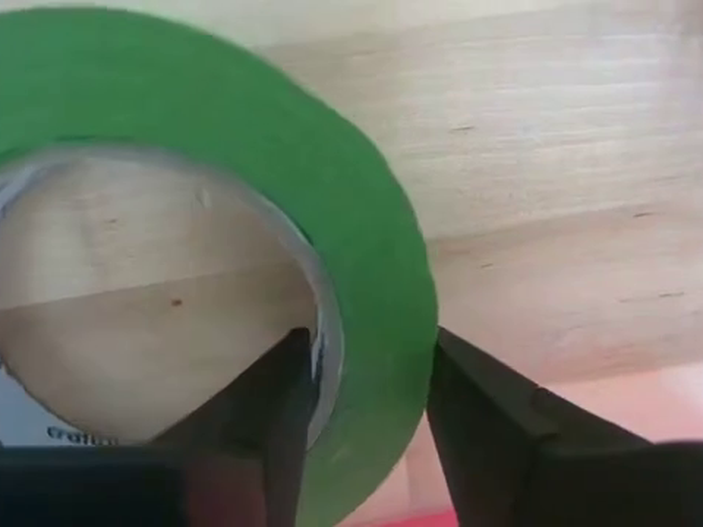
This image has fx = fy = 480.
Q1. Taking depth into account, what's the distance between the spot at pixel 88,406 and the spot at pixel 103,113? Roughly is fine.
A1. 7 cm

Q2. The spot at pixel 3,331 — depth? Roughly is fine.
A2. 10 cm

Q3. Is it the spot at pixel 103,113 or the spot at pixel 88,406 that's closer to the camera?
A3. the spot at pixel 103,113

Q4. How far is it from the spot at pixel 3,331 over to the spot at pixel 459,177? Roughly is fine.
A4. 11 cm

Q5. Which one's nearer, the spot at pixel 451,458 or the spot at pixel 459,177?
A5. the spot at pixel 451,458

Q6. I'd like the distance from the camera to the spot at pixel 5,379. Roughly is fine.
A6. 10 cm

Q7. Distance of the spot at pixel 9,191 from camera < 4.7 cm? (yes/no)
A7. no

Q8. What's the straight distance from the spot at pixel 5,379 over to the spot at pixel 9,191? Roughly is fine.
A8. 5 cm

